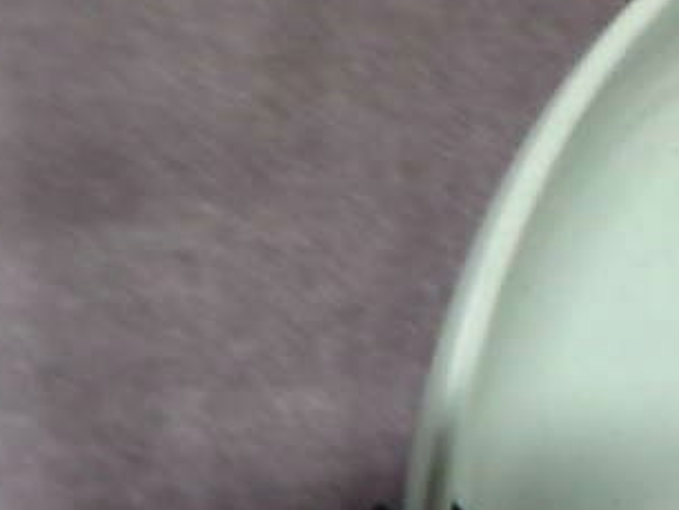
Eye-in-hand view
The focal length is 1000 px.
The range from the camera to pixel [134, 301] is 17.1 centimetres.
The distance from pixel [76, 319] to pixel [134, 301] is 1.0 centimetres.
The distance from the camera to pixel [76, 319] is 16.9 centimetres.
